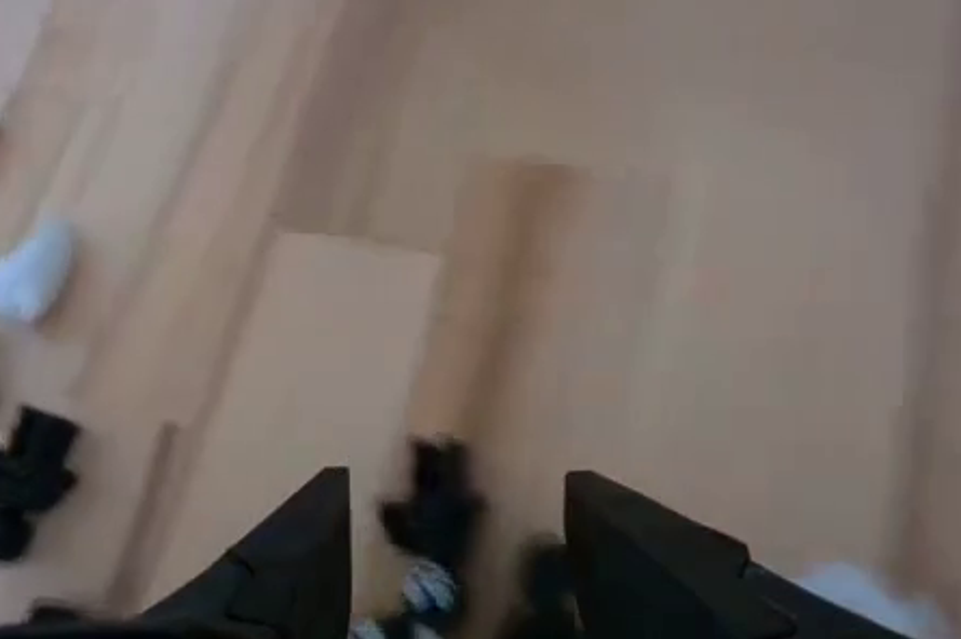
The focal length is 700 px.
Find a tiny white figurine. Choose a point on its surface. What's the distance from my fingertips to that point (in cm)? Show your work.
Where the fingertips would meet: at (488, 508), depth: about 11.0 cm
Tiny white figurine: at (22, 281), depth: about 16.4 cm
Ahead = object depth - fingertip depth = 16.4 - 11.0 = 5.4 cm
Right of the fingertips: about -10.5 cm
Down from the fingertips: about -4.4 cm
Straight-line distance = sqrt(ahead^2 + right^2 + down^2) = sqrt(5.4^2 + (-10.5)^2 + (-4.4)^2) = 12.6 cm
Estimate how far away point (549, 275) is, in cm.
14.8
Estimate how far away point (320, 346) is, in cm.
15.4
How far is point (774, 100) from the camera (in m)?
0.148
